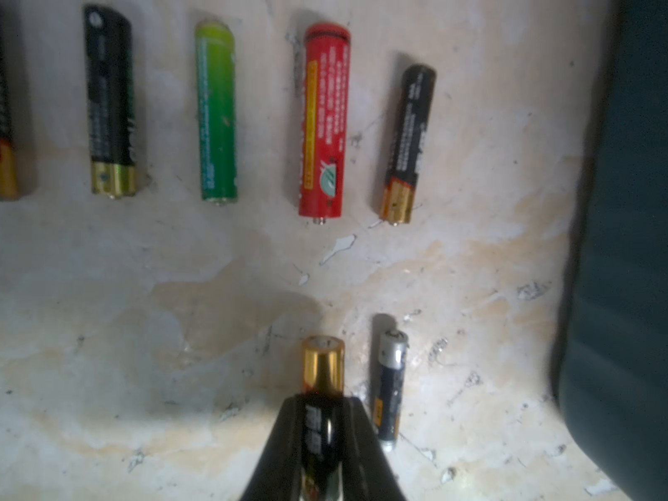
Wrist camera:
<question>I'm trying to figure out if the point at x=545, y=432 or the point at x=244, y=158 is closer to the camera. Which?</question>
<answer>the point at x=244, y=158</answer>
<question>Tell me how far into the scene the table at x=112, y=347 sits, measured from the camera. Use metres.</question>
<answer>0.091 m</answer>
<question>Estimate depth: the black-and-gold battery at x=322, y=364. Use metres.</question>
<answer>0.082 m</answer>
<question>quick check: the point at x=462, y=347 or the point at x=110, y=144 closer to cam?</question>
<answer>the point at x=110, y=144</answer>
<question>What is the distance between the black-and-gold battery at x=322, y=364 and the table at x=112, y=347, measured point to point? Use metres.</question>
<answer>0.070 m</answer>
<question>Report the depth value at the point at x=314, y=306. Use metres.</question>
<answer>0.099 m</answer>
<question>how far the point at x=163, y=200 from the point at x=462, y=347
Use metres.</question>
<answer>0.118 m</answer>
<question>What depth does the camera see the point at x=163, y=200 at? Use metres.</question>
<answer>0.086 m</answer>
